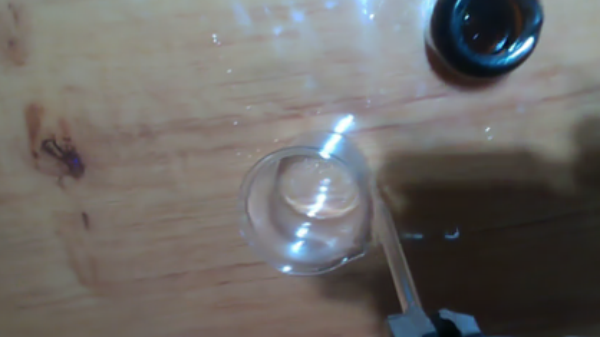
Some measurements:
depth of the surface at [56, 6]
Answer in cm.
43.4 cm

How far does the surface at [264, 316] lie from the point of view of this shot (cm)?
45.7 cm

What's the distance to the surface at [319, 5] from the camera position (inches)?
16.2 in

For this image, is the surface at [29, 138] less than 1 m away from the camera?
yes

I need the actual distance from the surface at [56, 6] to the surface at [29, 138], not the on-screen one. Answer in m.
0.092 m

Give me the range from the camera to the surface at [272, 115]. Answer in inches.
16.9 in

